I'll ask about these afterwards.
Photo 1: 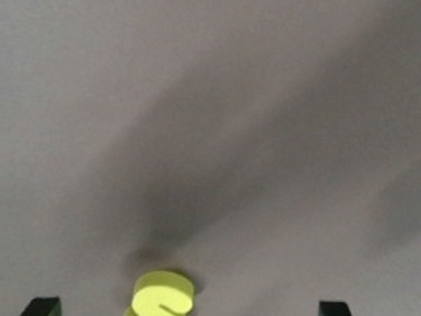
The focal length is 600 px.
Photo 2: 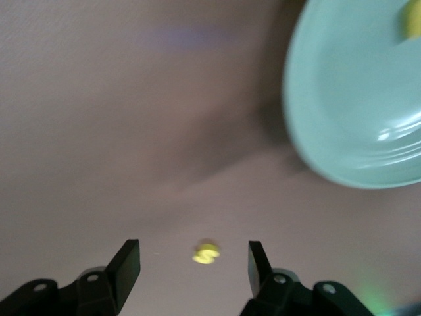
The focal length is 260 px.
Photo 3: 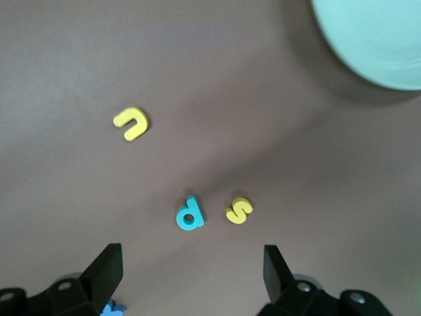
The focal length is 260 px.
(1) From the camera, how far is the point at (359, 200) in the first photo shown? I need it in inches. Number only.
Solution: 7.5
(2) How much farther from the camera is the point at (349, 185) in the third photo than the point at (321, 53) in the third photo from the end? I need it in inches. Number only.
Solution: 3.4
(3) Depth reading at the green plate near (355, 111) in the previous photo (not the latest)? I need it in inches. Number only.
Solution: 7.7
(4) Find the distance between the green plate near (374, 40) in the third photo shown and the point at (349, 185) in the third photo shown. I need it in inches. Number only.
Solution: 5.3
